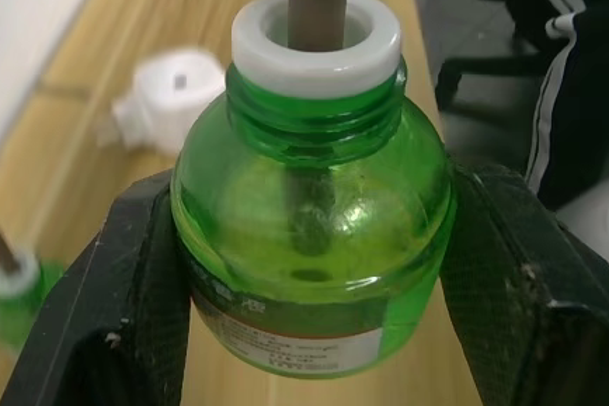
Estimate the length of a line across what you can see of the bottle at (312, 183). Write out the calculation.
Physical size ~ 4.0 cm
Endpoints: (174, 218), (443, 151)
Size in the image = sqrt((443 - 174)**2 + (218 - 151)**2) = 277 px
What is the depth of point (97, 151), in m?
0.362
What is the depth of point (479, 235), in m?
0.077
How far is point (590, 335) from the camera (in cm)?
6.2
